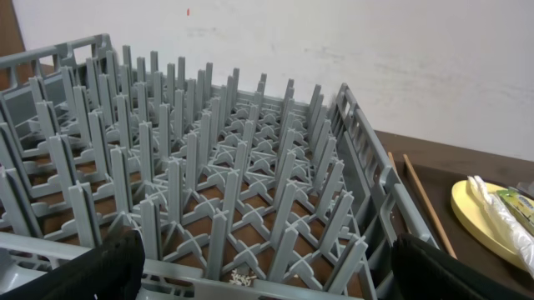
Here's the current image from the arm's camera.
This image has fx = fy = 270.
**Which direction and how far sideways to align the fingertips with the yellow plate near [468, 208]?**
12.0 in to the right

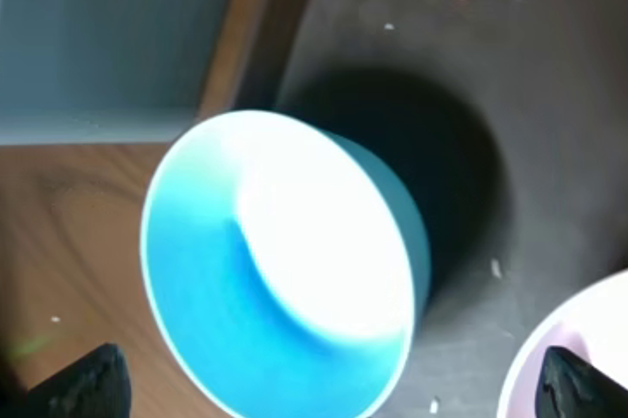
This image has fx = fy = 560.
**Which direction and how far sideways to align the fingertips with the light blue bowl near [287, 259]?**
0.7 in to the left

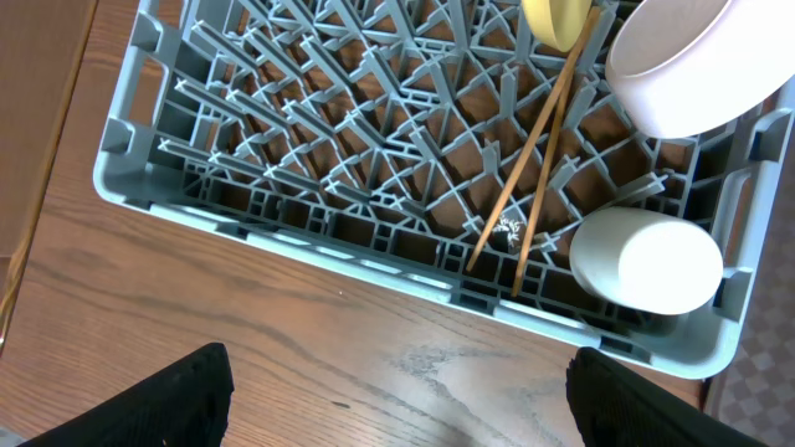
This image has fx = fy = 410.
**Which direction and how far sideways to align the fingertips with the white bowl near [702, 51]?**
6.6 in to the right

